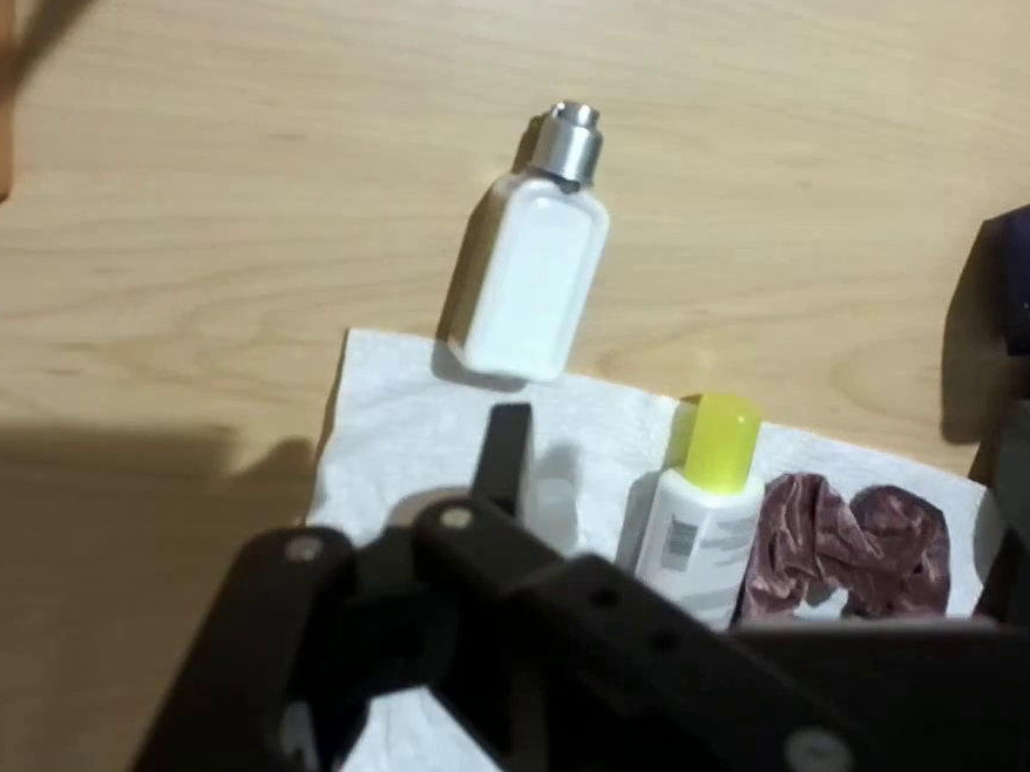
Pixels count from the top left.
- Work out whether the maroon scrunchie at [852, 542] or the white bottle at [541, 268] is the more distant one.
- The maroon scrunchie
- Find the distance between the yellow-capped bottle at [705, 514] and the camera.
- Roughly 28 cm
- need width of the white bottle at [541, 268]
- Roughly 4 cm
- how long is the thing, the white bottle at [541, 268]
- Roughly 8 cm
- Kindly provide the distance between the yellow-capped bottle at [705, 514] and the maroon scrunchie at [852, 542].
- Roughly 6 cm
